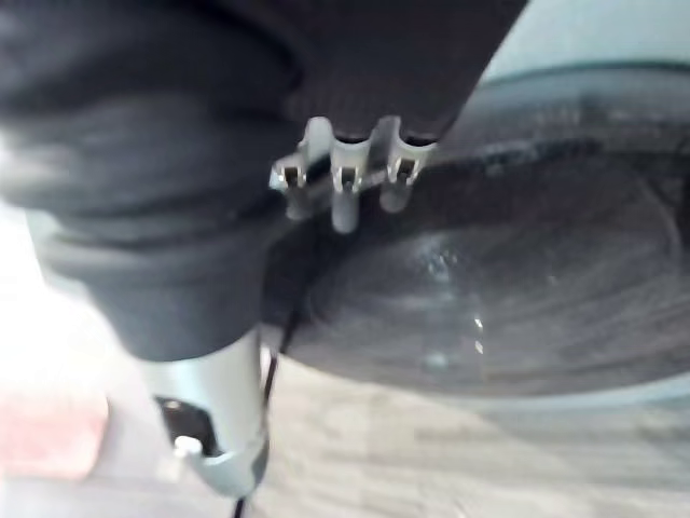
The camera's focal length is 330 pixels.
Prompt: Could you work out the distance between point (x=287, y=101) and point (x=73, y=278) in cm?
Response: 5.1 centimeters

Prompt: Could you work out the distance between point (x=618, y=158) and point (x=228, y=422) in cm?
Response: 16.5 centimeters

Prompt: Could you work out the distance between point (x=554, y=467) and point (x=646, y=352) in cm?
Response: 43.7 centimeters

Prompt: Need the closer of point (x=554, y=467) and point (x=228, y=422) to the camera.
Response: point (x=228, y=422)

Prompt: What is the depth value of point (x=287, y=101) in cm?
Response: 5.6 centimeters

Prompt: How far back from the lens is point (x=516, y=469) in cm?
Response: 56.7 centimeters

